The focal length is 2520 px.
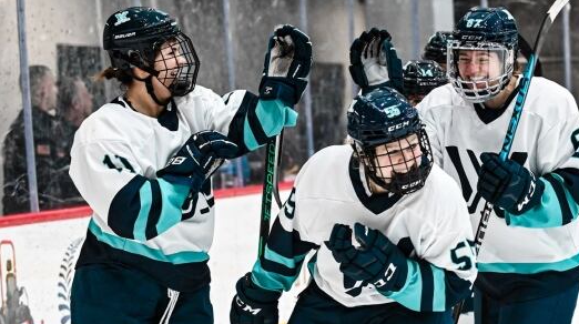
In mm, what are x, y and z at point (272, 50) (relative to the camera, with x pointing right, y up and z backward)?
(-39, 250, -5649)

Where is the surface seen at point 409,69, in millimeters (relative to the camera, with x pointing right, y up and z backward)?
(352, 271, -7368)

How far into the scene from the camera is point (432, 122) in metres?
5.89

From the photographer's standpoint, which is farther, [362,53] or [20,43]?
[20,43]

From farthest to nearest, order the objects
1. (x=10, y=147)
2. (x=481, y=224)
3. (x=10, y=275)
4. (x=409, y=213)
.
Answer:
(x=10, y=147) → (x=10, y=275) → (x=481, y=224) → (x=409, y=213)

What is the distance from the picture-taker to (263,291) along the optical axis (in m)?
5.10

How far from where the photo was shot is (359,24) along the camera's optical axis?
50.9 ft

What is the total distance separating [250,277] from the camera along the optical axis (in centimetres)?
515

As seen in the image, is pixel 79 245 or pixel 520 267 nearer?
pixel 520 267

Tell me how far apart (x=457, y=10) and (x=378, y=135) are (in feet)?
40.4

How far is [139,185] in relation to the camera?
16.1 ft

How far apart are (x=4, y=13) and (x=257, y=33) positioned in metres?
4.20

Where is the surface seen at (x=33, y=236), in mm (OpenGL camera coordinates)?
(-775, -227, -7645)

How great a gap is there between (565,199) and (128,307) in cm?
99

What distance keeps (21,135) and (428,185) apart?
449 centimetres

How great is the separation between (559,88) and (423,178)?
3.80ft

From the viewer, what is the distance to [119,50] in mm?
5183

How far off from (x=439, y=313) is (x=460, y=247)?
0.54 ft

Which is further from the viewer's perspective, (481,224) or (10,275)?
(10,275)

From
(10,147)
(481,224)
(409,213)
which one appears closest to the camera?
(409,213)

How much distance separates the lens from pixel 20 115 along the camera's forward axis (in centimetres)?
915

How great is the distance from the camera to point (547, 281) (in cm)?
574

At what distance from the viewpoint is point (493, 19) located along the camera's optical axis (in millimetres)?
5600
